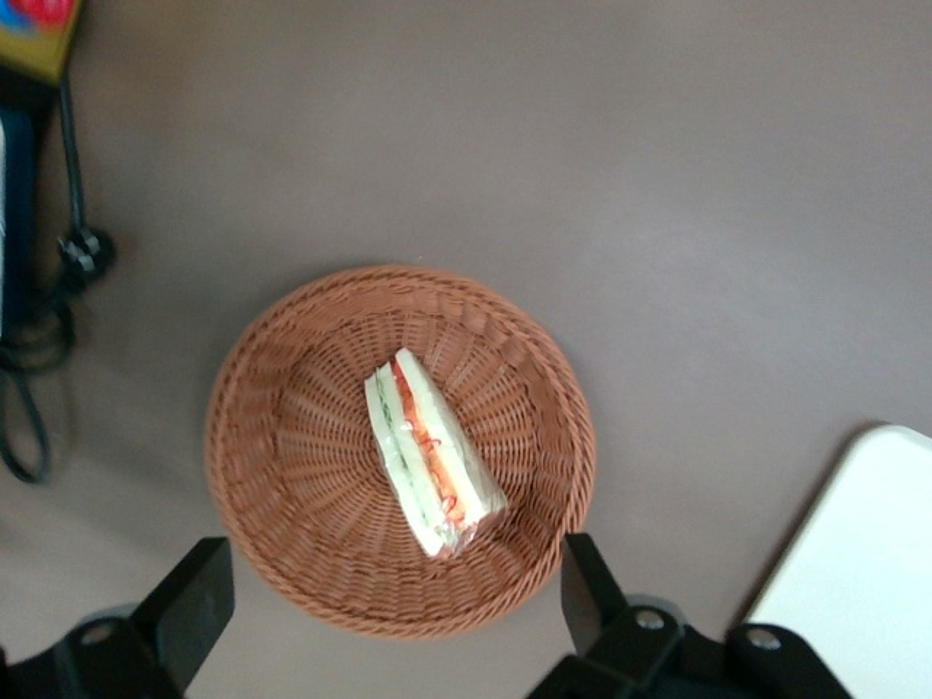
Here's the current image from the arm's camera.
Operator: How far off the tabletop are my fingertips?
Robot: About 30.4 cm.
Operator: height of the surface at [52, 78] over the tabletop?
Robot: About 2.7 cm.
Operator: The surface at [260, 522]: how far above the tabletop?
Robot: About 3.9 cm.
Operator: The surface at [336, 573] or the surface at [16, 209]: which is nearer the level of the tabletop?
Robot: The surface at [336, 573].
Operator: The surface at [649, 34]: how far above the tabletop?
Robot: About 0.0 cm.
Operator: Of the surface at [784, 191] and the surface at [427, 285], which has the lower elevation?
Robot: The surface at [784, 191].
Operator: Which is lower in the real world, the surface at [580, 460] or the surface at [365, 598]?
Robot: The surface at [365, 598].
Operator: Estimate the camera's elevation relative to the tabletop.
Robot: About 45.6 cm.
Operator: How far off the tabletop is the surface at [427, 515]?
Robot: About 12.0 cm.
